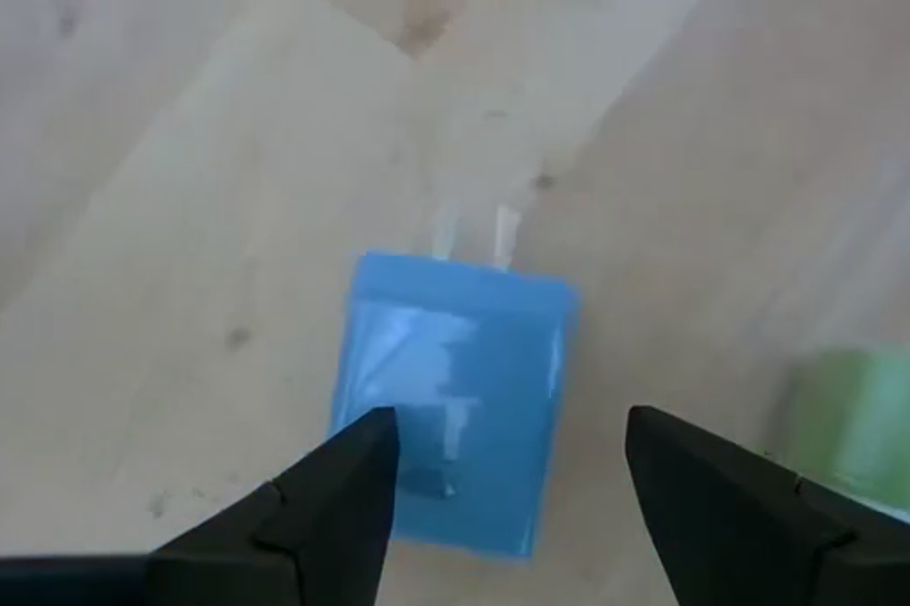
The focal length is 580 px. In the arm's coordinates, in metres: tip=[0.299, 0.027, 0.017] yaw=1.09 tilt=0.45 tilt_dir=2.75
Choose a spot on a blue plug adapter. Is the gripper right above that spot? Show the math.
Blue plug adapter: at (452, 400)
Spot straight below the gripper: (507, 423)
Error right in the image ≈ -0.011 m
Error up in the image ≈ 0.004 m
Image right, in the arm's axes = (cos(yaw), sin(yaw)) = (cos(1.09), sin(1.09)) = (0.462, 0.887)
Image up, in the arm's axes = (-sin(yaw), cos(yaw)) = (-0.887, 0.462)
Move = error right · image right + error up · image up = -0.011 · (0.462, 0.887) + 0.004 · (-0.887, 0.462) = (-0.009, -0.008) m
Goal = tip + move = (0.299, 0.027) + (-0.009, -0.008) = (0.290, 0.019) m
Distance to move = √((-0.009)² + (-0.008)²) = 0.012 m
Lined up (within 0.02 m)? 0.012 < 0.02, so yes
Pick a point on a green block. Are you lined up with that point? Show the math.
Green block: at (887, 436)
Spot straight below the gripper: (507, 423)
Error right in the image ≈ 0.075 m
Error up in the image ≈ -0.003 m
Image right, in the arm's axes = (cos(yaw), sin(yaw)) = (cos(1.09), sin(1.09)) = (0.462, 0.887)
Image up, in the arm's axes = (-sin(yaw), cos(yaw)) = (-0.887, 0.462)
Move = error right · image right + error up · image up = 0.075 · (0.462, 0.887) + (-0.003) · (-0.887, 0.462) = (0.037, 0.065) m
Goal = tip + move = (0.299, 0.027) + (0.037, 0.065) = (0.336, 0.092) m
Distance to move = √(0.037² + 0.065²) = 0.075 m
Lined up (within 0.02 m)? 0.075 ≥ 0.02, so no
